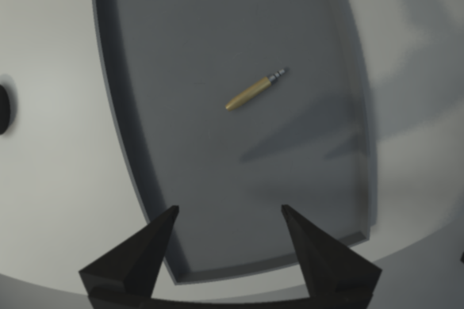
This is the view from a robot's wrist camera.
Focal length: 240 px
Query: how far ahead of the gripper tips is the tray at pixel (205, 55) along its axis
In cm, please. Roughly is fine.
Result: 4 centimeters
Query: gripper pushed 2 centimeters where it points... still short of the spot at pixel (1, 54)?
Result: yes
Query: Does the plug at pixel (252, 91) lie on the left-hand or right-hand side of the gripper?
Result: right
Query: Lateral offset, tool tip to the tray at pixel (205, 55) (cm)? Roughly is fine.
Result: 2 centimeters to the left
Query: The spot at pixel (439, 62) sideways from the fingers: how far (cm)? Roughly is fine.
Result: 21 centimeters to the right
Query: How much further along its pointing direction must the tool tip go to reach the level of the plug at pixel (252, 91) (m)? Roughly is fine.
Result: 0.04 meters
